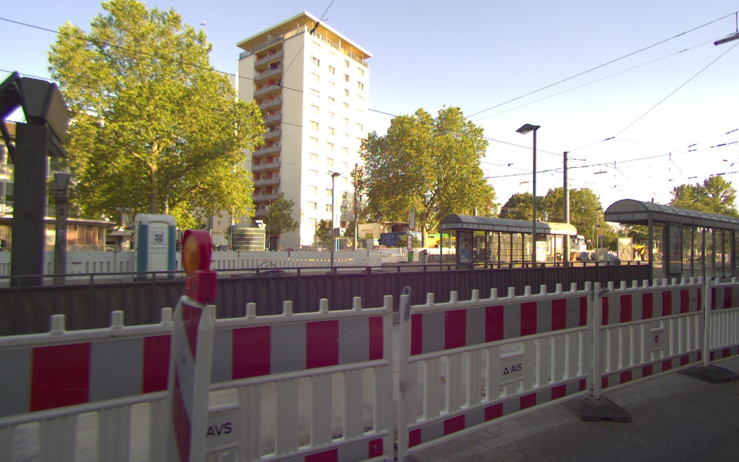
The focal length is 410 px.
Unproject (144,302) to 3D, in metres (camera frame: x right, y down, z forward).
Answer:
(-3.01, 0.92, 5.45)

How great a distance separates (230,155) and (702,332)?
35981 mm

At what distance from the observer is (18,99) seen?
494 cm

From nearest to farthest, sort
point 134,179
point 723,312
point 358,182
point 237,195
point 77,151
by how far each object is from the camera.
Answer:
point 723,312
point 77,151
point 134,179
point 237,195
point 358,182

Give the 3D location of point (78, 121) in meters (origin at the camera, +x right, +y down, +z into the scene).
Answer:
(-18.64, -6.76, 26.12)

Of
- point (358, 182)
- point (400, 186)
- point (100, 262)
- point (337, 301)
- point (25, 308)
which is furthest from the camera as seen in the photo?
point (358, 182)

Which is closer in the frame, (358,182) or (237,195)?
(237,195)

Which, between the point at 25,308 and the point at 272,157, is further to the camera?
the point at 272,157

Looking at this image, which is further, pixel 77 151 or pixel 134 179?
pixel 134 179

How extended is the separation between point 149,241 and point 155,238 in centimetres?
22

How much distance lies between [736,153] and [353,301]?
86.5ft

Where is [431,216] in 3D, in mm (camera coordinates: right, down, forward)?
(8711, -1928, 57662)

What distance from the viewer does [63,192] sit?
39.1 ft

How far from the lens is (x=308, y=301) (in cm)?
688

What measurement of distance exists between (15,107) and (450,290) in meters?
7.81

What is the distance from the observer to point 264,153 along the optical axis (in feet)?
247

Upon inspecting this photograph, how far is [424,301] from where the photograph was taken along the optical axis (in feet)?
27.5

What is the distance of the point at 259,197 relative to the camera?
75391mm

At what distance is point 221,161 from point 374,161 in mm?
19156

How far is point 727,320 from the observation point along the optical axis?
5.08m

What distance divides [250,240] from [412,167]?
60.6 ft

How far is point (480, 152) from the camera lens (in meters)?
51.8

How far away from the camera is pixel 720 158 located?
71.2 feet
